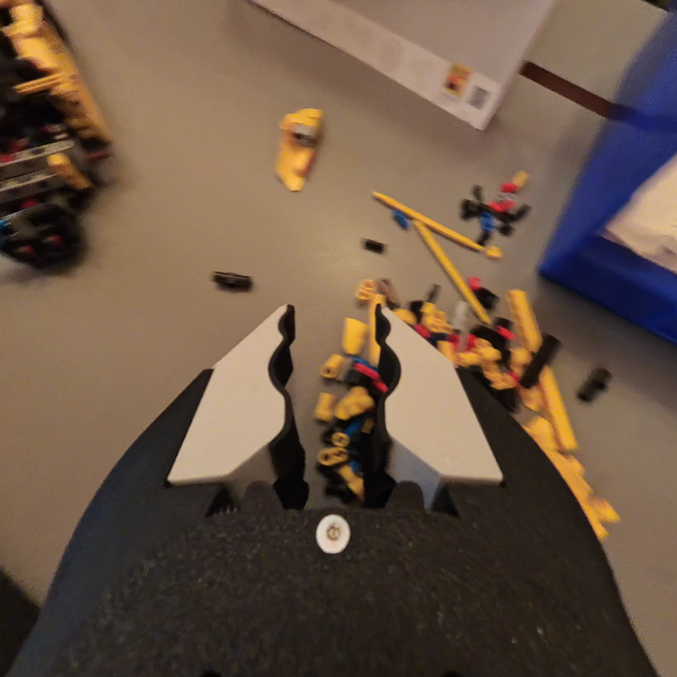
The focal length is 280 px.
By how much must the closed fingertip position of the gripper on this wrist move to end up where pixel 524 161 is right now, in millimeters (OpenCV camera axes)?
(152, -129, 79)

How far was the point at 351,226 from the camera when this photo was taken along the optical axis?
0.208 meters

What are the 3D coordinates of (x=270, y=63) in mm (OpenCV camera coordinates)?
(-59, -236, 244)

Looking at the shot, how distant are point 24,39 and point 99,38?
0.089 m

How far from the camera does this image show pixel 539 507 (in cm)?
5.7

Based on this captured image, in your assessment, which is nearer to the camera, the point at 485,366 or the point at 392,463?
the point at 392,463

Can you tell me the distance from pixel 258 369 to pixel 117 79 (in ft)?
0.990

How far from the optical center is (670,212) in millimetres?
145

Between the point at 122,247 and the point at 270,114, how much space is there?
0.509 ft

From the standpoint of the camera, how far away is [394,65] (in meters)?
0.241

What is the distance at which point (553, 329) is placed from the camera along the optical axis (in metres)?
0.195

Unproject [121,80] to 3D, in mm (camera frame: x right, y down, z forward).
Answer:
(-176, -209, 230)

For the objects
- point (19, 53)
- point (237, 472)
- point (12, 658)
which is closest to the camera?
point (237, 472)

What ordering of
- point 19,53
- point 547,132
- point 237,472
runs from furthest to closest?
point 547,132 > point 19,53 > point 237,472

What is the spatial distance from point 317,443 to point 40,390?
0.546 ft

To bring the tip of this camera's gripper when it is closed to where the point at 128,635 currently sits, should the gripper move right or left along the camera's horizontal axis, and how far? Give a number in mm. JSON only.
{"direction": "left", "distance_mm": 28}

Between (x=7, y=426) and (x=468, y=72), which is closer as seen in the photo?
(x=7, y=426)

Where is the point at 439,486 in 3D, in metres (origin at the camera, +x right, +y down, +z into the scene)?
(0.022, 0.032, 0.062)

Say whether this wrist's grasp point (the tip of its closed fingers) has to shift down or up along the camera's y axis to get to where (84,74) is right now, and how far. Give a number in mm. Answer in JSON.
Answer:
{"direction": "up", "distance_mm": 198}

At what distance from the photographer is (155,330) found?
180mm

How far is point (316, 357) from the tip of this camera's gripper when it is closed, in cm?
4.2

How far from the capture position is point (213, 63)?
240mm

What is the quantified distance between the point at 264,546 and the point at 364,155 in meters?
0.254

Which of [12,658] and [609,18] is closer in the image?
[12,658]

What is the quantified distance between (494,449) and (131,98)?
336 mm

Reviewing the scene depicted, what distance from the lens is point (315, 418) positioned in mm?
172

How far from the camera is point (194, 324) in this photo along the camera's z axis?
0.183 meters
